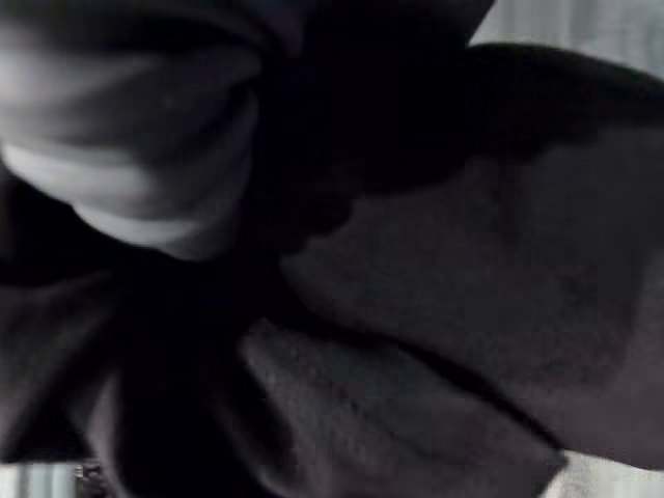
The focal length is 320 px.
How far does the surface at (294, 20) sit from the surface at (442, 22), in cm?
7.3 centimetres

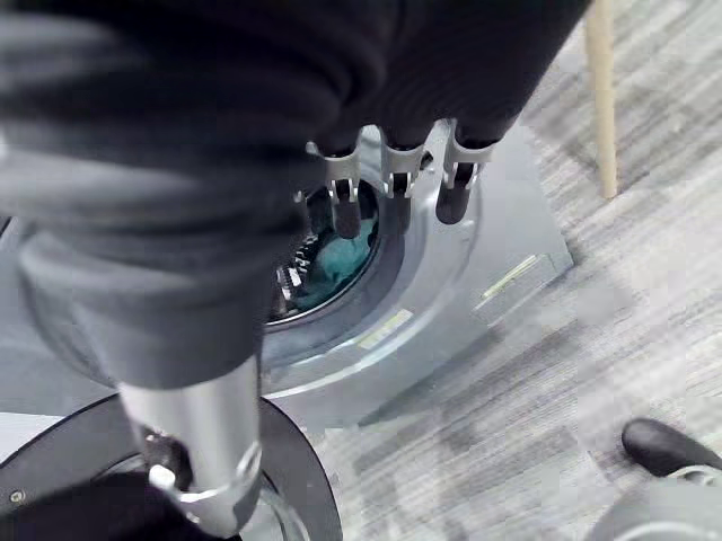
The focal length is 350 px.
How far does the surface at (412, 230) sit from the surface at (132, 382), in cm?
34.4 centimetres

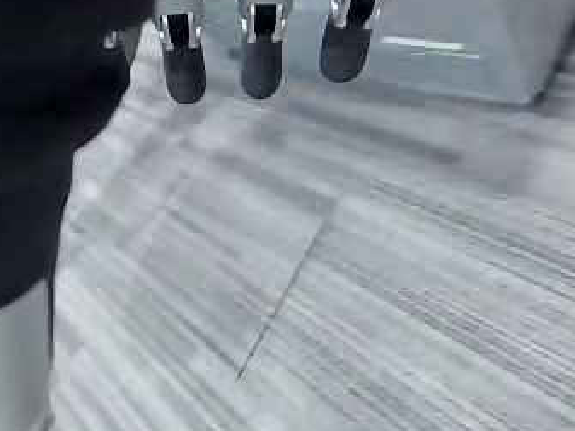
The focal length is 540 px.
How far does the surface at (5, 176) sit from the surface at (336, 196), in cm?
71.1 centimetres

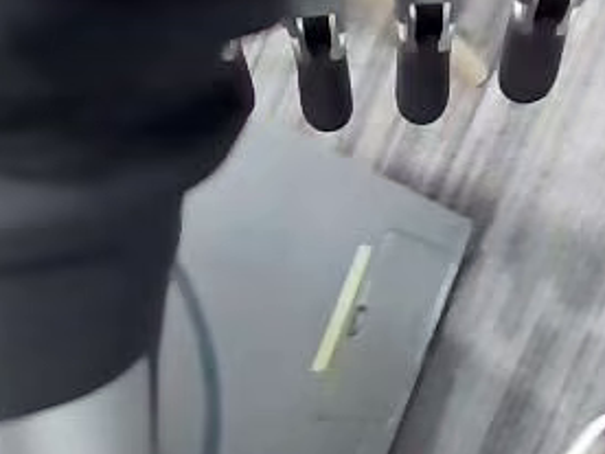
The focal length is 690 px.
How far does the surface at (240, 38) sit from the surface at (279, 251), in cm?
32.5 centimetres

